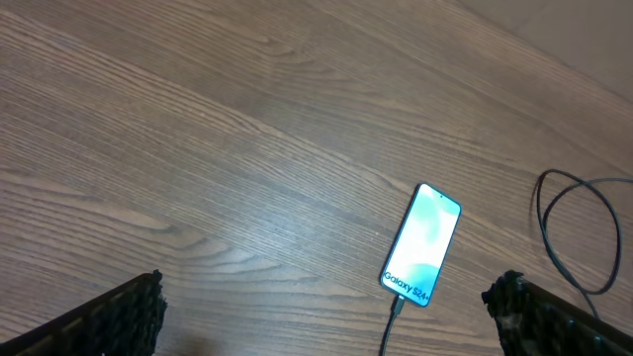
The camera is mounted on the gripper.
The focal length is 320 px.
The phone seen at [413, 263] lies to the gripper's right.
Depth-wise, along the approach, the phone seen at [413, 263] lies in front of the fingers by 27 centimeters.
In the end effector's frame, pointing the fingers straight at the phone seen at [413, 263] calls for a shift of 13 centimeters to the right and 22 centimeters down.
